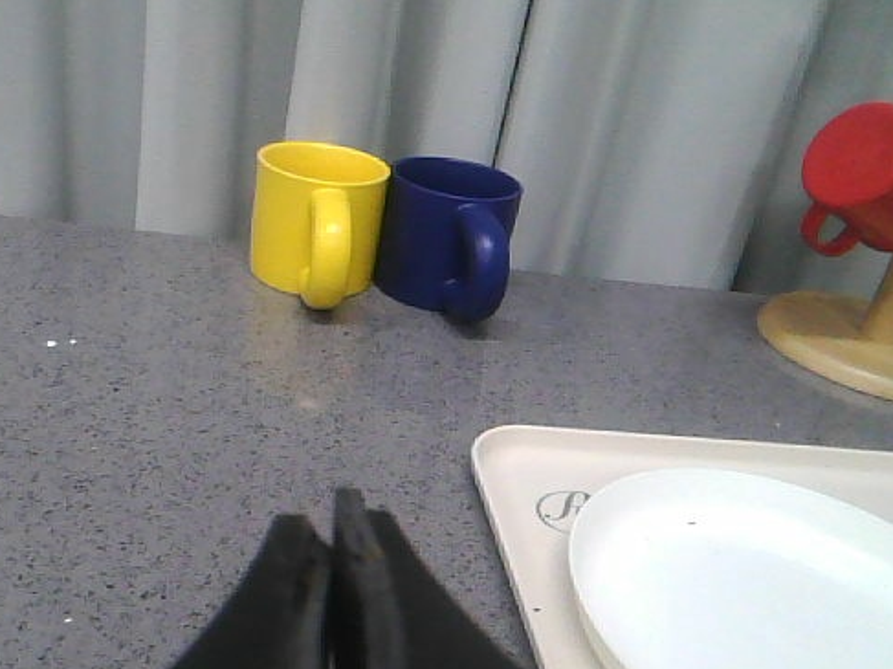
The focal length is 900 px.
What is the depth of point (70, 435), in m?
0.426
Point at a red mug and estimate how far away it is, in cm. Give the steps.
Position in the image: (859, 162)
Endpoints: (857, 105), (857, 241)
Apparent size = 241 - 105 = 136 px
Actual size ≈ 8.0 cm
Distance = focal length × actual size / apparent size = 900 × 8.0 / 136 = 52.9 cm
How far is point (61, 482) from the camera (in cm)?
39.3
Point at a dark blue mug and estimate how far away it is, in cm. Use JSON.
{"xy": [450, 211], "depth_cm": 56.5}
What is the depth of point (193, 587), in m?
0.348
